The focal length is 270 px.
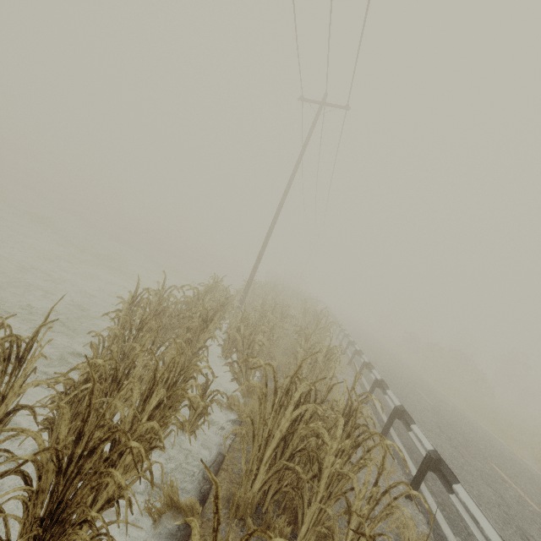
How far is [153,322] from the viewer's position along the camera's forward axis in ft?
14.0

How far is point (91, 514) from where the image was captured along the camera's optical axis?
1.90m

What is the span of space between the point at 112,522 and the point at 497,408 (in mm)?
28265

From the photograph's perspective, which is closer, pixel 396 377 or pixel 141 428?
pixel 141 428

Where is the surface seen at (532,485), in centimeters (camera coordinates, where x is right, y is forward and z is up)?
(793, 820, -652)

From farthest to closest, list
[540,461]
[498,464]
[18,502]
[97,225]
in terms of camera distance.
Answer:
[97,225] → [540,461] → [498,464] → [18,502]

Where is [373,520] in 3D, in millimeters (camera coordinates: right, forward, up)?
(1088, 2865, -2646)

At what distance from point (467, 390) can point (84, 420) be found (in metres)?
30.6

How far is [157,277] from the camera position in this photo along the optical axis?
14.1 metres

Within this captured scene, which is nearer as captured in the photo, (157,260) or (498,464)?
(498,464)

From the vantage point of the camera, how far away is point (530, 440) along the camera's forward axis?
50.6 ft

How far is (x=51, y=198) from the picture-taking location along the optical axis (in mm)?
24188

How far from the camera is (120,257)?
48.0 feet

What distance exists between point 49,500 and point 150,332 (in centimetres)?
427

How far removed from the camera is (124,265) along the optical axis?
13516 mm

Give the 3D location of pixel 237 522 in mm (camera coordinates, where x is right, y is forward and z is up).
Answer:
(-387, 3133, -2922)

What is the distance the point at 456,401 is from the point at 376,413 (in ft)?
46.1

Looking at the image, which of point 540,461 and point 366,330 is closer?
point 540,461

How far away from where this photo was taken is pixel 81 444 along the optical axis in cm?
283

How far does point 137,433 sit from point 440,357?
1368 inches

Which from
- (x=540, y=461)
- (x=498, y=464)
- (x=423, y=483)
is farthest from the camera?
(x=540, y=461)

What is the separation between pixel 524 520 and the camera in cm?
581
